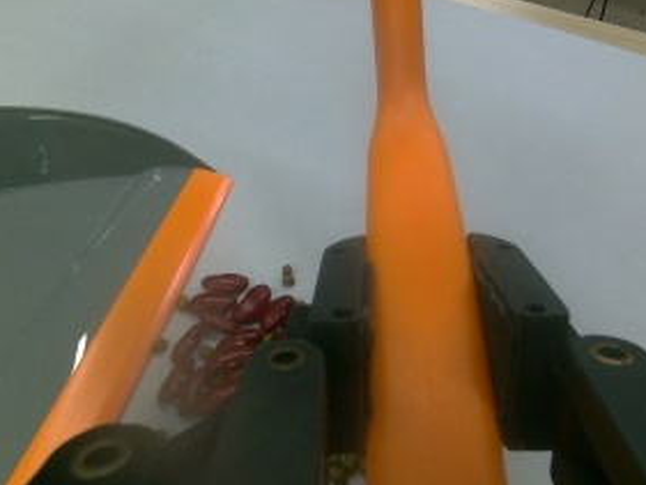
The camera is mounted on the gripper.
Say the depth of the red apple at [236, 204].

No red apple in view, so I can't say.

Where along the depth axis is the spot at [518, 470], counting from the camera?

13.0 cm.

